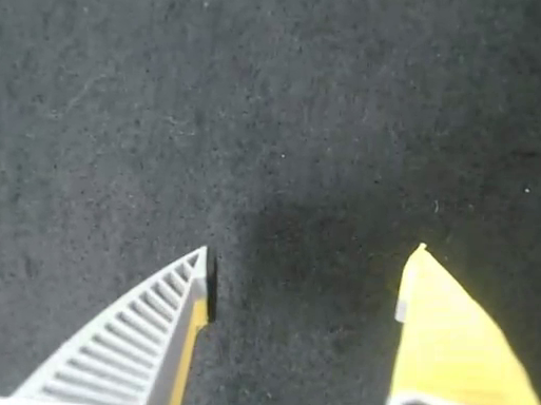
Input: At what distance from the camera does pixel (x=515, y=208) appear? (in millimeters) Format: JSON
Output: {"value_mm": 143}
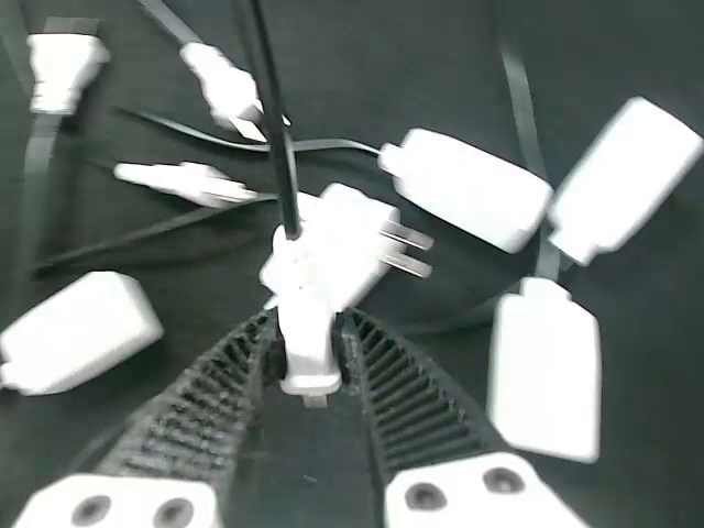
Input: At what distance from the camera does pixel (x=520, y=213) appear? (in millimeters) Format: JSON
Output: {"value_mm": 174}
